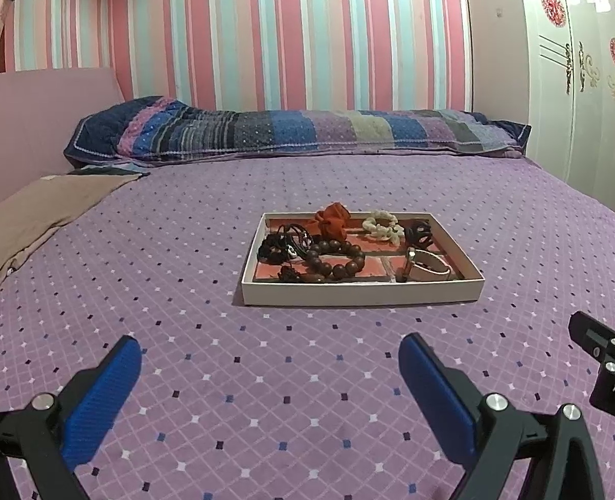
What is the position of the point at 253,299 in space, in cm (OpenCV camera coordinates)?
(-6.8, 6.4, 39.7)

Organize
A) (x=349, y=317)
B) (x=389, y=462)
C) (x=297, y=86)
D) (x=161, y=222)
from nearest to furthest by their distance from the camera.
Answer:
(x=389, y=462) < (x=349, y=317) < (x=161, y=222) < (x=297, y=86)

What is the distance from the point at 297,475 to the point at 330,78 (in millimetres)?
1891

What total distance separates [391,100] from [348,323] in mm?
1771

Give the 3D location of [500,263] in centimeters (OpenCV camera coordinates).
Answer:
(35.3, 2.5, 49.5)

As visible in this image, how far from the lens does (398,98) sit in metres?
1.743

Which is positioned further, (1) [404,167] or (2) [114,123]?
(2) [114,123]

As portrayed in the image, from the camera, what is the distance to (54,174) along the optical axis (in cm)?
97.3

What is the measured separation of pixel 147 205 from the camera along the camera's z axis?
735mm

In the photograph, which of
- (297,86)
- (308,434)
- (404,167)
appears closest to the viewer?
(308,434)

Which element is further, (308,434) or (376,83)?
(376,83)

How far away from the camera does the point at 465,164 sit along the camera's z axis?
3.747 ft

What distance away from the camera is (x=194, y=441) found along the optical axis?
22.3cm

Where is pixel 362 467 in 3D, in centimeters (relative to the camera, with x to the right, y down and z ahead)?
(5.1, 17.7, 21.1)

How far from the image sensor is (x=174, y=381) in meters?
0.279

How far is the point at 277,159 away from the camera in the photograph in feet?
3.777

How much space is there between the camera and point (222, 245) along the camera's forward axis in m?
0.554

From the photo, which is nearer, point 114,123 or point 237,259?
point 237,259

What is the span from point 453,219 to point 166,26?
1.873 meters

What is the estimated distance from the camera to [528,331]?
1.092 ft

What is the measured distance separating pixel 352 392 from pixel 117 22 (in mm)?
2245

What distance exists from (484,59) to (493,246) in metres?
1.673

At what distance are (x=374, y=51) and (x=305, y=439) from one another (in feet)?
6.425
